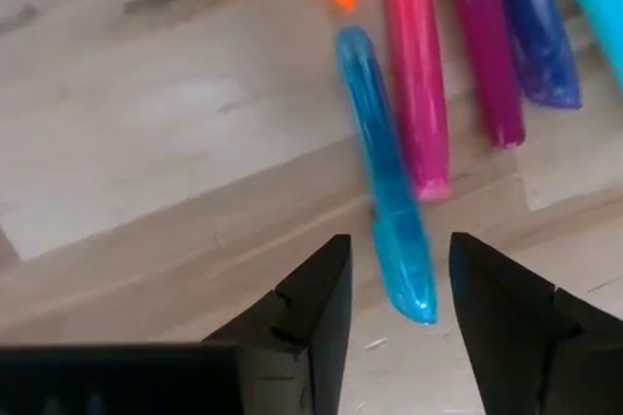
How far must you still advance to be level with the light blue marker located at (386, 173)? 1.9 cm
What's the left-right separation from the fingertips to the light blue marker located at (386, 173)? left 0.4 cm
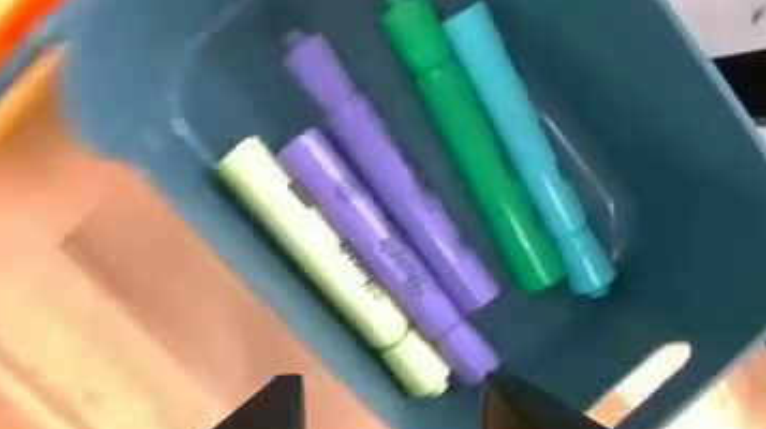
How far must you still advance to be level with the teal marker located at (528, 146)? 15.6 cm
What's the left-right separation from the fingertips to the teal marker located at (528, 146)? right 6.0 cm
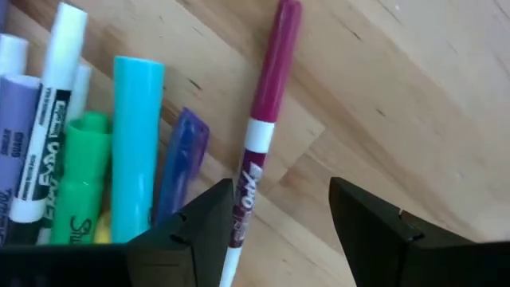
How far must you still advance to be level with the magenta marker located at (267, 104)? 1.0 cm
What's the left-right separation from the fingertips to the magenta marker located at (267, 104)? left 0.7 cm
